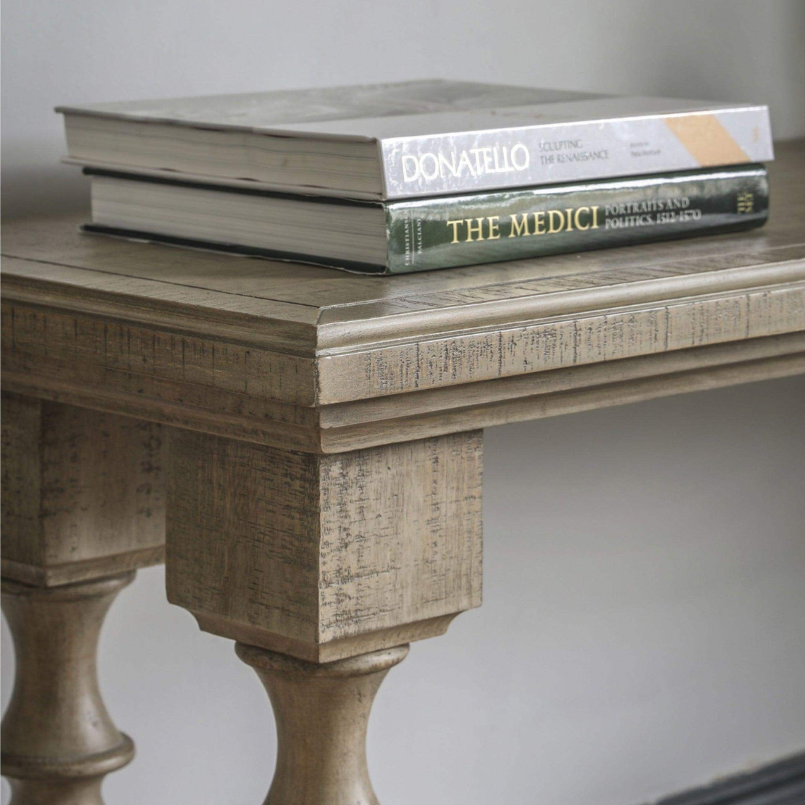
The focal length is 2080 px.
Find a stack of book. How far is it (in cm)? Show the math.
Position in the image: (419, 172)
Edge pixels: (86, 172), (762, 172)
Size in pixels = 762 − 86 = 676 px
Physical size ≈ 35.0 cm
Distance = focal length × physical size / size in pixels = 2080 × 35.0 / 676 = 107.7 cm
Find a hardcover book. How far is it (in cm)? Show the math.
Position in the image: (415, 138)
Edge pixels: (67, 138), (767, 134)
Size in pixels = √((767 − 67)² + (138 − 134)²) = 700 px
Physical size ≈ 36.4 cm
Distance = focal length × physical size / size in pixels = 2080 × 36.4 / 700 = 108.2 cm
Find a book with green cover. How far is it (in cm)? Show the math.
Position in the image: (427, 217)
Edge pixels: (85, 227), (765, 212)
Size in pixels = √((765 − 85)² + (227 − 212)²) = 680 px
Physical size ≈ 35.1 cm
Distance = focal length × physical size / size in pixels = 2080 × 35.1 / 680 = 107.4 cm
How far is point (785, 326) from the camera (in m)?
1.048
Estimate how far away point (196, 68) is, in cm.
136.8
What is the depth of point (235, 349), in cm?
92.7
